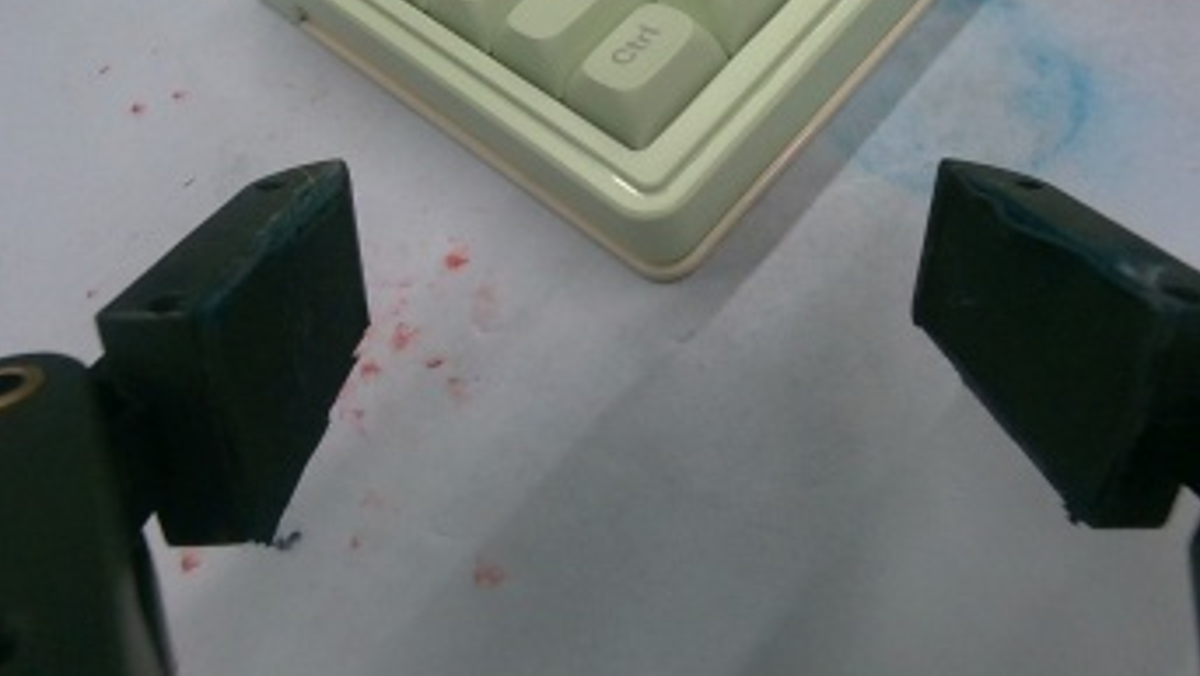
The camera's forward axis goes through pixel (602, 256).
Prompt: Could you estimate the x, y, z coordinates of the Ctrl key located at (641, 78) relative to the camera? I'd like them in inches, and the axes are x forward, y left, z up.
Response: (4.7, -0.2, 1.1)

